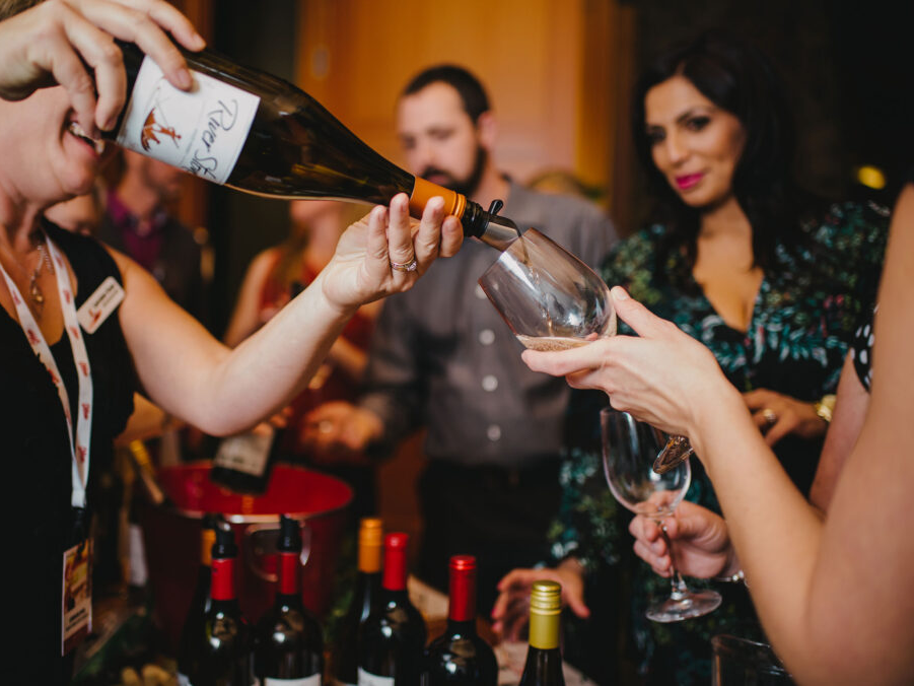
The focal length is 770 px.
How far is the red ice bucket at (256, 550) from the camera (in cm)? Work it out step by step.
Edges: (139, 505), (350, 504)
Real size ≈ 30.8 cm
Apparent size = √((350 - 139)² + (505 - 504)²) = 211 px
Distance from the camera = focal length · real size / apparent size = 770 · 30.8 / 211 = 112.4 cm
